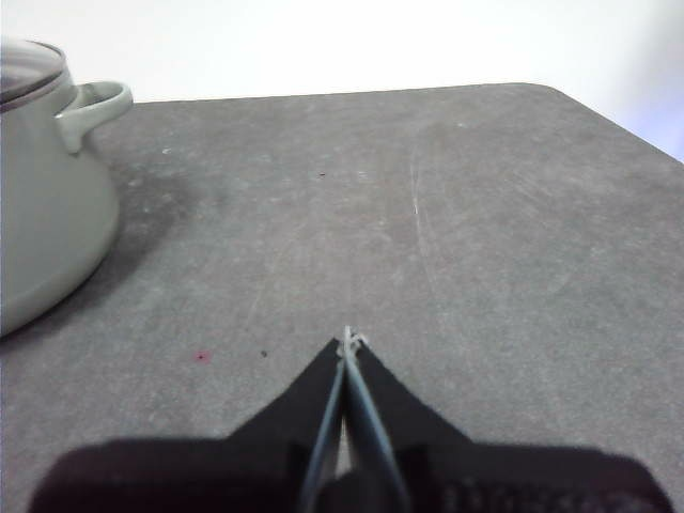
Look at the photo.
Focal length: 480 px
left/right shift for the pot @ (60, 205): 17.0 centimeters left
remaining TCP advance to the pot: 16.1 centimeters
